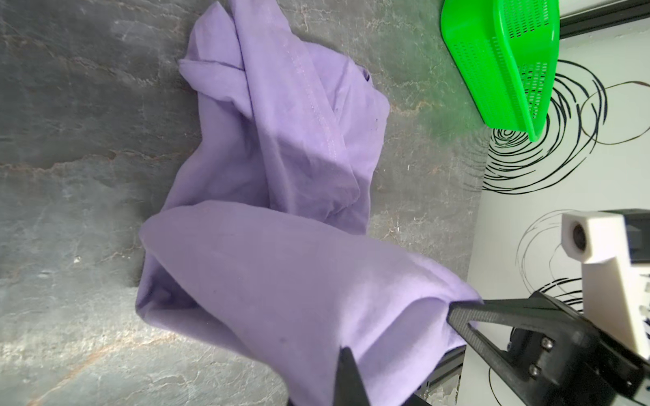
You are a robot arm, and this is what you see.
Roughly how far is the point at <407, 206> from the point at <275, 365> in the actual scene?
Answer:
37.8 centimeters
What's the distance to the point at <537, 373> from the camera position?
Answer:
18.9 centimeters
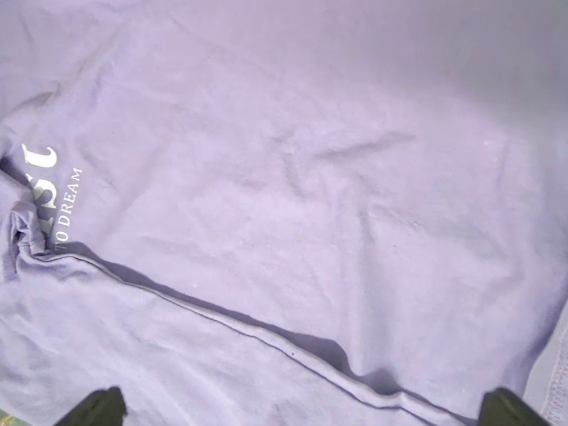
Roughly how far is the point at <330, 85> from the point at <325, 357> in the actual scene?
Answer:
16.6 centimeters
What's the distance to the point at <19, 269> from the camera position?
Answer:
33.7 centimeters
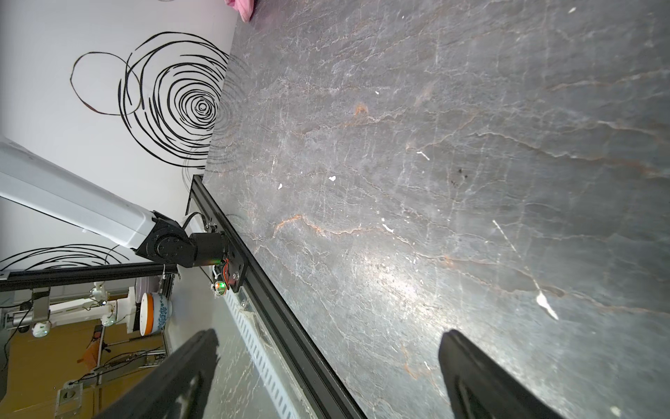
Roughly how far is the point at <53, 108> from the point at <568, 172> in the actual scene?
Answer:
81.5 centimeters
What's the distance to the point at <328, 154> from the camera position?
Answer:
30.8 centimeters
